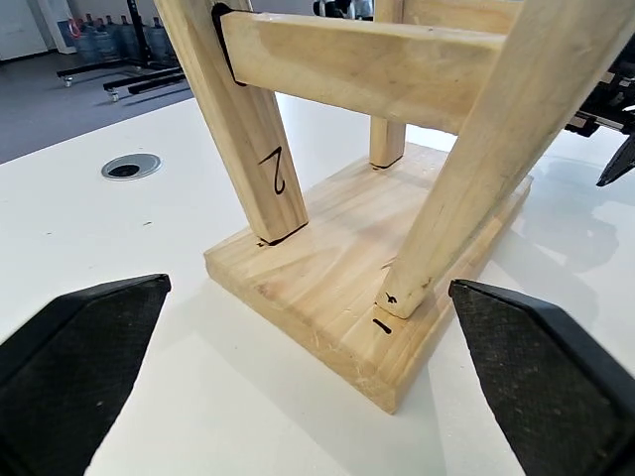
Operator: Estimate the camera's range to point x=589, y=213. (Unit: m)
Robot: Depth: 0.27 m.
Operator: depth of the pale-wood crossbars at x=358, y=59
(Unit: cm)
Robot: Around 11 cm.
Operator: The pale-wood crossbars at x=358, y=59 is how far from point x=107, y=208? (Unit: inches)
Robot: 10 in
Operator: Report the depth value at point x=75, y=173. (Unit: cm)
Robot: Around 31 cm.
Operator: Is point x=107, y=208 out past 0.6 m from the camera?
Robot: no
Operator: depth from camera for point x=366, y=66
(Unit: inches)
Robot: Estimated at 4 in.
